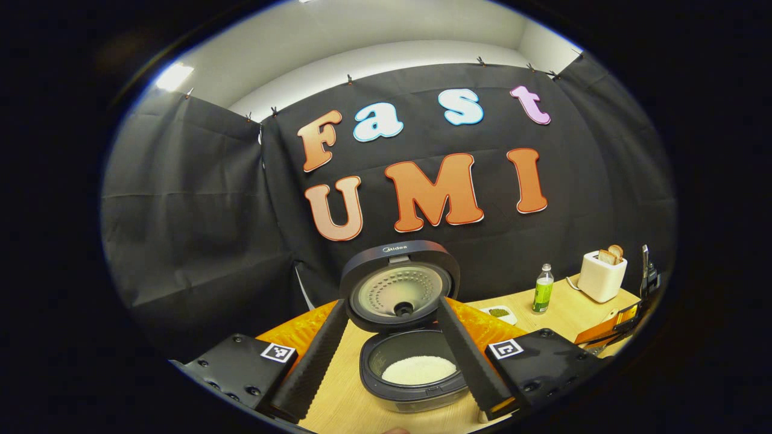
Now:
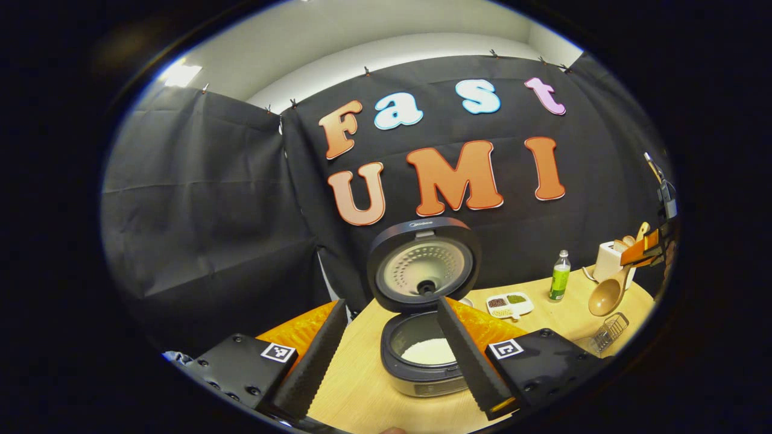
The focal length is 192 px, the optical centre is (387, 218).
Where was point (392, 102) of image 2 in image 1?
[372, 113]
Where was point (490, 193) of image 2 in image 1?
[470, 208]
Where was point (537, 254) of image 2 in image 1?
[519, 266]
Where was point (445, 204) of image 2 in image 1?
[424, 219]
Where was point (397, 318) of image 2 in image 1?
[375, 338]
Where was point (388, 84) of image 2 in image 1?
[369, 94]
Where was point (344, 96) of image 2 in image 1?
[324, 106]
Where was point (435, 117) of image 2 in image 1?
[415, 129]
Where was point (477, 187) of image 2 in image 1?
[457, 202]
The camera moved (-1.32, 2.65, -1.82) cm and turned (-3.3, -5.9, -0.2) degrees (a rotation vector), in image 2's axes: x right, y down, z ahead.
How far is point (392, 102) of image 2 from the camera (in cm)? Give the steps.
Match in image 1: (372, 113)
Lens distortion: too large to triangulate
Depth ≈ 77.1 cm
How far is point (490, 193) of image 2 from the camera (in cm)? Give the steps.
Match in image 1: (470, 208)
Lens distortion: too large to triangulate
Depth ≈ 66.3 cm
